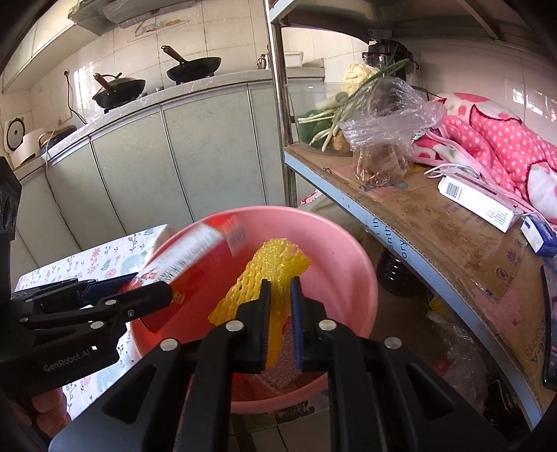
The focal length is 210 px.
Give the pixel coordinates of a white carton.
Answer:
(477,201)

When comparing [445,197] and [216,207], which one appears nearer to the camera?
[445,197]

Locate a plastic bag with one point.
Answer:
[383, 115]

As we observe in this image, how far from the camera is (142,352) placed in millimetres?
117

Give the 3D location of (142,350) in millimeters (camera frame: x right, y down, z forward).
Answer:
(-105, 93, 121)

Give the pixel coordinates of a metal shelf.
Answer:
(434,222)

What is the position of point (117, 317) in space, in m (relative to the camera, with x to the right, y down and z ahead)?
(-0.087, 0.048, 0.084)

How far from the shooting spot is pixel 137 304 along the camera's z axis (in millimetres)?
103

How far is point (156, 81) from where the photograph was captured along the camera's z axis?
997 millimetres

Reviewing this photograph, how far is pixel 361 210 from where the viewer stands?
288 mm

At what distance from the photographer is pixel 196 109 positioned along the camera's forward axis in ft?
2.54

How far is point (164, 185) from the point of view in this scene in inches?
35.66

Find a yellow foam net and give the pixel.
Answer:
(272,264)

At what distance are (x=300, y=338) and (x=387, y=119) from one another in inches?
11.97

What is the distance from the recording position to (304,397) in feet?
0.31

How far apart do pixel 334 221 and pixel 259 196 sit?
0.66 metres

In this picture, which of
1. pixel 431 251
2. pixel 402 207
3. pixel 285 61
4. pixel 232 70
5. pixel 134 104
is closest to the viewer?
pixel 431 251

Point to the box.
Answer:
(195, 257)

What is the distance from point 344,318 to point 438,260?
118 mm

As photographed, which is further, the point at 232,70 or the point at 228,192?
the point at 232,70

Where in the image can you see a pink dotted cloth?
(494, 138)

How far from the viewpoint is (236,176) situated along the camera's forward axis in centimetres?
100.8

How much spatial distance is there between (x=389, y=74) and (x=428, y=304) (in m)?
0.54
